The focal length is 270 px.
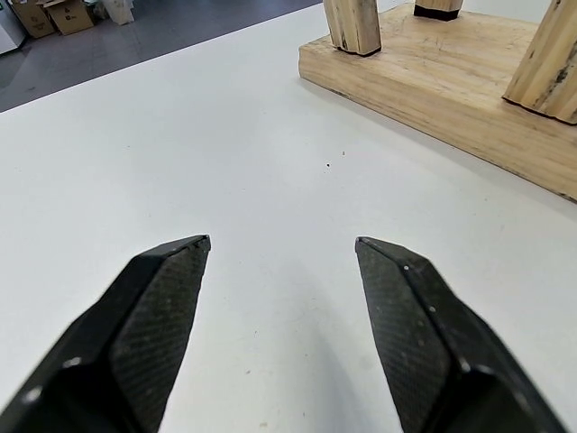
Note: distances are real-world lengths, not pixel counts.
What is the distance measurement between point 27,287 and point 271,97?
0.743 feet

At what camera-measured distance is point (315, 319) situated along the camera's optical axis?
0.399ft

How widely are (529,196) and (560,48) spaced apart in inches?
2.82

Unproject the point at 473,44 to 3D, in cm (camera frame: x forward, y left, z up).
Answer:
(21.1, -14.4, 14.4)

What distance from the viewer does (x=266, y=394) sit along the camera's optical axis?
107 millimetres

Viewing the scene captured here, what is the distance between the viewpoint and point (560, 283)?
0.115 m

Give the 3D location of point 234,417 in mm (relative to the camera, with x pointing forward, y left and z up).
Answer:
(103, 20, -70)

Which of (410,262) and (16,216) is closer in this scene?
(410,262)

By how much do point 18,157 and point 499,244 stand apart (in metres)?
0.379

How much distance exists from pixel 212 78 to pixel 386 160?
22.2 cm

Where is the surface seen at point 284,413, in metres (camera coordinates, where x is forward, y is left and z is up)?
(0.102, 0.001, -0.068)

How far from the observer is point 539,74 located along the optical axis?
0.139 metres

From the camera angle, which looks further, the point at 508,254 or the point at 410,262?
the point at 508,254

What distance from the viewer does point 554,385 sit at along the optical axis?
0.094 m

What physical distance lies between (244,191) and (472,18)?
0.877 feet

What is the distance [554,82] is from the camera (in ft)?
0.445

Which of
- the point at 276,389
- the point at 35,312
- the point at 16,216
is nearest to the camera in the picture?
the point at 276,389

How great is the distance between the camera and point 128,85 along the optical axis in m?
0.315

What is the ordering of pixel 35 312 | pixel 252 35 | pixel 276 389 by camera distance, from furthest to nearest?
pixel 252 35 > pixel 35 312 > pixel 276 389

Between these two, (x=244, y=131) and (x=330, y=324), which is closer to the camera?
(x=330, y=324)

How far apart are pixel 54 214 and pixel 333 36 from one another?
0.837 feet

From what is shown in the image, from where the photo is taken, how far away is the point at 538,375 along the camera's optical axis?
0.317ft

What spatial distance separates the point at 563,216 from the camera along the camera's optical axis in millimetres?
134
